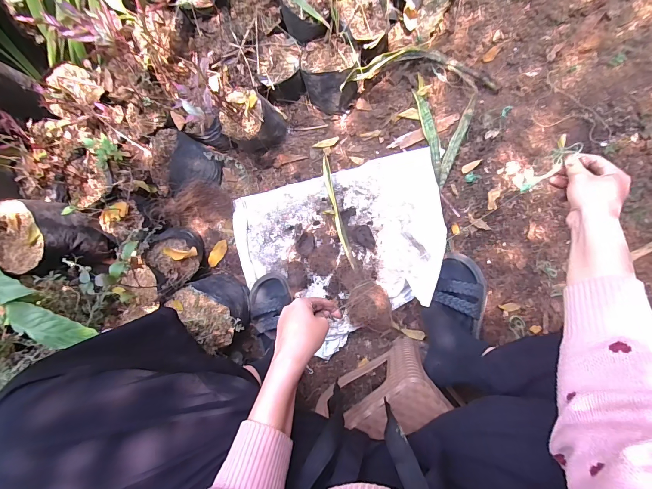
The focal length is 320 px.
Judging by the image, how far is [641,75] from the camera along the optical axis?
559 millimetres

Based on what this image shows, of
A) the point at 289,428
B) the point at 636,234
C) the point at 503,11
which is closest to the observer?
the point at 289,428

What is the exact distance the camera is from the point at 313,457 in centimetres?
36.6

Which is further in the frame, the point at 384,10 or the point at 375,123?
the point at 375,123

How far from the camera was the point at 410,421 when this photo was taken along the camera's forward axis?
496 mm

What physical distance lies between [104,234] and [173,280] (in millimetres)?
208

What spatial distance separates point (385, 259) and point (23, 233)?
718mm

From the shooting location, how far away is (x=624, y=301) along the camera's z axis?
0.318 m

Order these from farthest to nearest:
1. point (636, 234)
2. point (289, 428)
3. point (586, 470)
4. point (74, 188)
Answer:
point (74, 188) → point (636, 234) → point (289, 428) → point (586, 470)

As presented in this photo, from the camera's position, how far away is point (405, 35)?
68.1cm

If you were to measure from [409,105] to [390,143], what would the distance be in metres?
0.090

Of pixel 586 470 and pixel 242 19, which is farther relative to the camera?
pixel 242 19

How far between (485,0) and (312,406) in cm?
92.2

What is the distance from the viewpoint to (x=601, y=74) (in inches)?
23.18

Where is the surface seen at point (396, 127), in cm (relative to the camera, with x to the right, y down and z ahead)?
(16.3, -26.9, 74.4)

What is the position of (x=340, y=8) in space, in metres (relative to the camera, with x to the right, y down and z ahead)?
(0.028, -0.448, 0.616)

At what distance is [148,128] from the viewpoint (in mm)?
696

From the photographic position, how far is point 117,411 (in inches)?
11.95

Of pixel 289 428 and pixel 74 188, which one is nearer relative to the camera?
pixel 289 428

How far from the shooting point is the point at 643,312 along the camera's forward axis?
0.314 metres

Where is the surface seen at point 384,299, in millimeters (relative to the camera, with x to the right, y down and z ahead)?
(125, 117, 684)

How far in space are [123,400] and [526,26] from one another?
2.872ft

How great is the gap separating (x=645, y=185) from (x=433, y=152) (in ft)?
1.190
